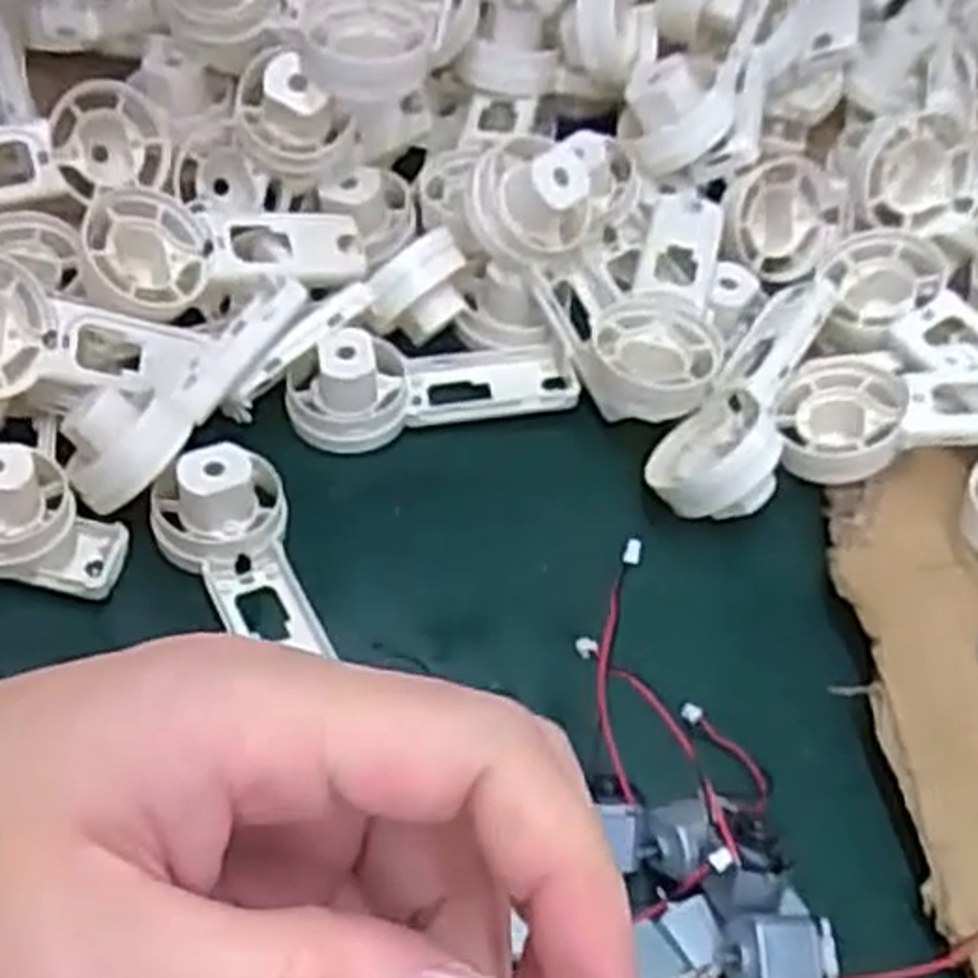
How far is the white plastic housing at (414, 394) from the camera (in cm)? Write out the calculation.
Endpoints: (285, 390), (580, 390)
Actual span ≈ 9.5 cm
Span in the image = 580 - 285 = 295 px
Focal length ≈ 1200 px
Depth = focal length × actual span / span in the image = 1200 × 9.5 / 295 = 38.6 cm
